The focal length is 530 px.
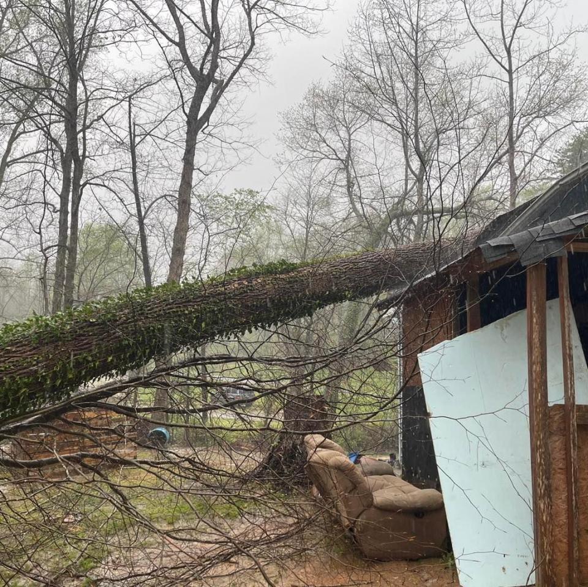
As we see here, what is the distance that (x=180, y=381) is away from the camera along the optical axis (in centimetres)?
530

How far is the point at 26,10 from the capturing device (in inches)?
574

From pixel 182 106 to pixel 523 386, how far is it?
38.8 ft

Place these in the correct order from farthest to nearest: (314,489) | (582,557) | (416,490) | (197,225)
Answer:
(197,225) > (314,489) > (416,490) > (582,557)

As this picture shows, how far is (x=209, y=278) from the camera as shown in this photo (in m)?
7.12

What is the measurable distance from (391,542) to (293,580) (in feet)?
3.79

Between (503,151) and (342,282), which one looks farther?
(503,151)

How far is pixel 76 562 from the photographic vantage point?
153 inches

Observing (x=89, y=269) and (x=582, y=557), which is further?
(x=89, y=269)

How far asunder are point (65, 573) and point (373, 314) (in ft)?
35.7

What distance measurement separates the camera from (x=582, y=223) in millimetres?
4320

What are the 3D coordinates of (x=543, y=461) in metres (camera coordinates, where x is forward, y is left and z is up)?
(4.28, -2.02, -1.36)

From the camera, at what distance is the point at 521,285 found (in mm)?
7457

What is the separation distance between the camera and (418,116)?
670 inches

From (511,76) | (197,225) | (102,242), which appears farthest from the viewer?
(102,242)

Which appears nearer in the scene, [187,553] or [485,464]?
[187,553]

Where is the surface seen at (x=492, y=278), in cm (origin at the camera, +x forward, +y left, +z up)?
(708, -265, 20)

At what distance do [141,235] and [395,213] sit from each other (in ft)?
23.8

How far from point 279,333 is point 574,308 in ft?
13.8

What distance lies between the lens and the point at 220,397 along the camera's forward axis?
17.5ft

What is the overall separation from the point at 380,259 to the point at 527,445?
162 inches

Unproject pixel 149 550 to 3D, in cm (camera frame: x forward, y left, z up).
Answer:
(649, 177, -315)

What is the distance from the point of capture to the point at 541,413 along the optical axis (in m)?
4.36
